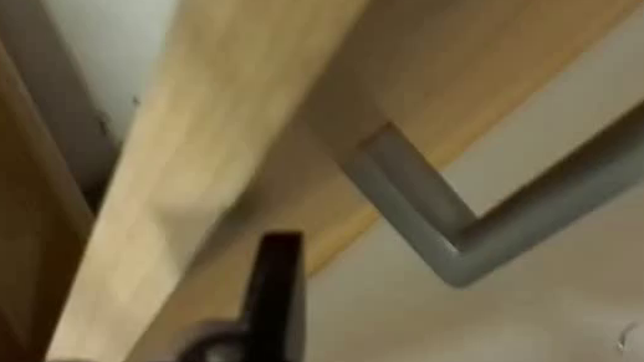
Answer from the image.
<question>how far apart the spot at pixel x=66, y=243 and the spot at pixel x=5, y=276
Report lengths in centimeters. No need to be exact. Leave out the unit.</question>
<answer>3</answer>
<question>Find the distance between the spot at pixel x=45, y=294 and the spot at pixel x=106, y=80. Report lengths in centimeters. No need to be exact. Leave out the unit.</question>
<answer>10</answer>
<question>As seen in the photo, which lies farther from the camera: the spot at pixel x=85, y=183 or the spot at pixel x=40, y=147?</question>
<answer>spot at pixel x=85, y=183</answer>
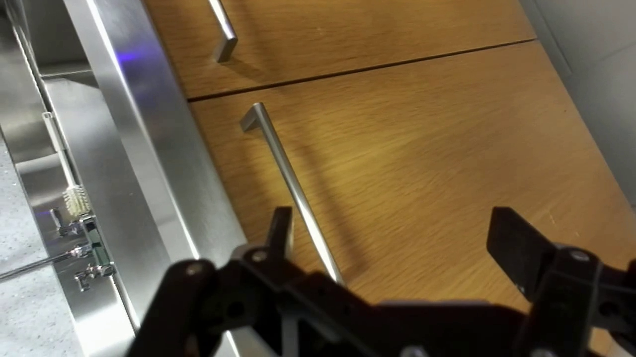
<question>how far apart the spot at pixel x=351, y=306 and the low sink-cabinet door located at x=428, y=164
Report lengths in centimeters. No need to be exact. Leave out the unit.</question>
<answer>37</answer>
<question>Find the distance between the spot at pixel x=491, y=300 and the spot at pixel x=431, y=115. Report lengths in centimeters. No need to be exact. Leave out the unit.</question>
<answer>23</answer>
<question>As seen in the photo, which lies farther from the camera: the low sink-cabinet door located at x=428, y=164 or the spot at pixel x=301, y=312?</question>
<answer>low sink-cabinet door located at x=428, y=164</answer>
